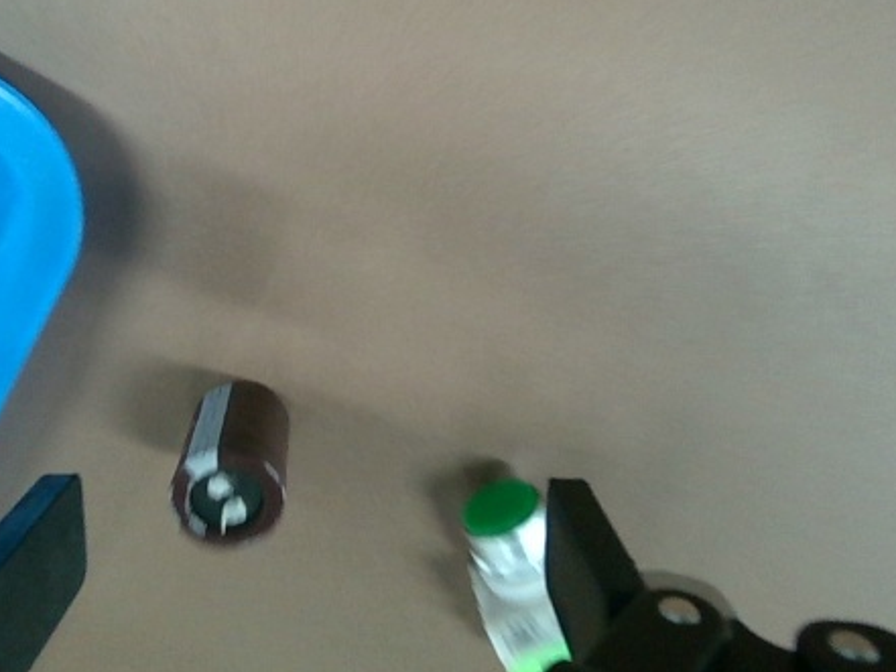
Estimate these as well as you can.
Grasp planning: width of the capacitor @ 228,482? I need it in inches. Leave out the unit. 1.0
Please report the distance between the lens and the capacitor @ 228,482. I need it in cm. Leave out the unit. 19.9
